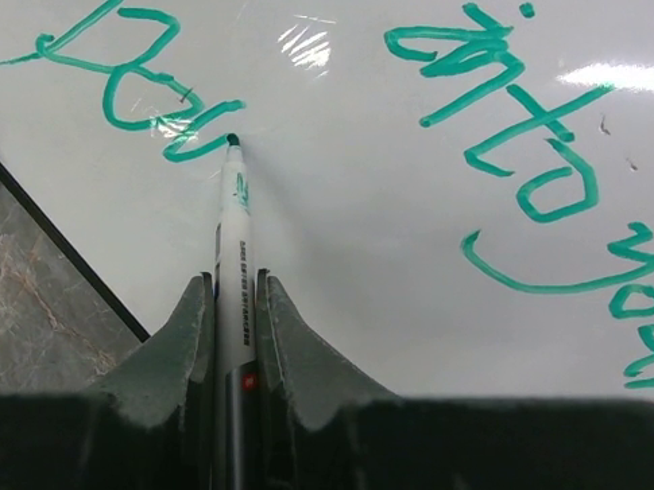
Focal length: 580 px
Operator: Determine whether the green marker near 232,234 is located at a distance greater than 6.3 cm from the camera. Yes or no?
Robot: yes
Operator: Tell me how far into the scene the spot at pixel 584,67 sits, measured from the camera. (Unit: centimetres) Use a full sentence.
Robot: The camera sees the spot at pixel 584,67 at a depth of 15.5 cm.
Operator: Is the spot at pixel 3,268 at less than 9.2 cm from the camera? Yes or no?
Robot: no
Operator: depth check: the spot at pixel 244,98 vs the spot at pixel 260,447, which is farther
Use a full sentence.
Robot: Of the spot at pixel 244,98 and the spot at pixel 260,447, the one with the larger depth is the spot at pixel 244,98.
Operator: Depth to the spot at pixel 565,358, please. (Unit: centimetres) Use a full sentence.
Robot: The depth at the spot at pixel 565,358 is 20.2 cm.
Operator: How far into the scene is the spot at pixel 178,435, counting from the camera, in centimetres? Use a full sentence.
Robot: The spot at pixel 178,435 sits 6.6 cm from the camera.
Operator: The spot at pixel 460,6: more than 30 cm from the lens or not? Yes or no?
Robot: no
